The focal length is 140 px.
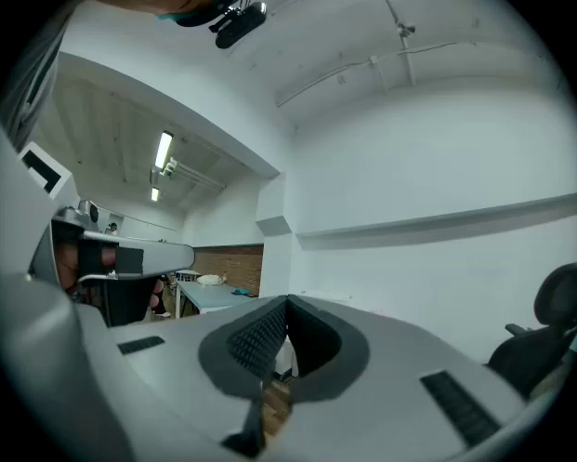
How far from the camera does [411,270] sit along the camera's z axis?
2.640ft

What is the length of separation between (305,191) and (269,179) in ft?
1.46

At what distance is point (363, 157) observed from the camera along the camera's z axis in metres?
1.08

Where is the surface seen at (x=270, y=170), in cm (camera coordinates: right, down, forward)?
(-18.8, -64.4, 141.8)

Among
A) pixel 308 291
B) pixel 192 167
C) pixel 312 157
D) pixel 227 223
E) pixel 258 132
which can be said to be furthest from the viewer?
pixel 192 167

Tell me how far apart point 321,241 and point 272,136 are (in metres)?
1.27

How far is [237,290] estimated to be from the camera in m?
1.60

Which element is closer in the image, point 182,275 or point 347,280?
point 347,280

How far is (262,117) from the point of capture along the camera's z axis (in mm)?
1285

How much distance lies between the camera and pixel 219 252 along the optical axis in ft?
8.33

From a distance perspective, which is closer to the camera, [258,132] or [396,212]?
[396,212]

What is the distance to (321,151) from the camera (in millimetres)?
1393

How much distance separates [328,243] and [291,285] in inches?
20.33

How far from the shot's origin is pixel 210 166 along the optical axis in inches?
105.86

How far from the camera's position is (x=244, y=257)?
6.613 ft

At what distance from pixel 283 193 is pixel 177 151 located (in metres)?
2.83

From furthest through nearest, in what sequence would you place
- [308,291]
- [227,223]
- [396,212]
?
1. [227,223]
2. [308,291]
3. [396,212]

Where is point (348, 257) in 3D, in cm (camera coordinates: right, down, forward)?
(51.0, 22.1, 112.6)

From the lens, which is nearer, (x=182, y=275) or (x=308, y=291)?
(x=308, y=291)

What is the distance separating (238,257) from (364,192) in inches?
75.42

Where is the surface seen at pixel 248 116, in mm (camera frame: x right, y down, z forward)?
(-394, -1129, 1129)

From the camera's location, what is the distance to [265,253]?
149.6 cm

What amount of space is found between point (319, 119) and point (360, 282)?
1988mm
